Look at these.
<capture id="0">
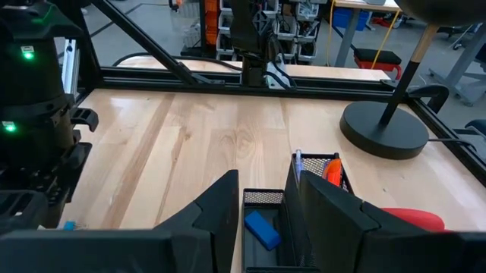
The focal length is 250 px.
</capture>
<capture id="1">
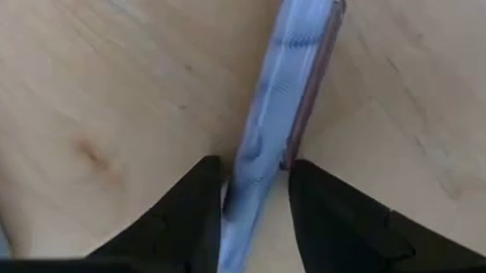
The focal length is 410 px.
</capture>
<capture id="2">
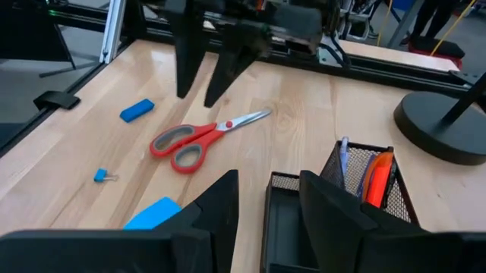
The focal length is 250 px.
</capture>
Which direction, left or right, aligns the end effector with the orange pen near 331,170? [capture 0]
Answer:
Horizontally, the orange pen near 331,170 is offset from the gripper to the right.
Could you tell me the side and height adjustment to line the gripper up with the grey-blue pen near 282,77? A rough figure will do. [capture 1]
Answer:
The alignment correction needed for the grey-blue pen near 282,77 in the gripper frame is 0.00 metres right and 0.03 metres up.
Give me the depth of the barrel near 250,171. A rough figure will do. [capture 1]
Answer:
The distance between the lens and the barrel near 250,171 is 0.09 metres.
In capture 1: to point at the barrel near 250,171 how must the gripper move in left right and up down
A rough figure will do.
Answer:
For the TCP to aim directly at the barrel near 250,171, the required in-plane correction is 0.00 metres left and 0.01 metres up.
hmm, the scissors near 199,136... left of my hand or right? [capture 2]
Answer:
Measured against the claw, the scissors near 199,136 lie left.
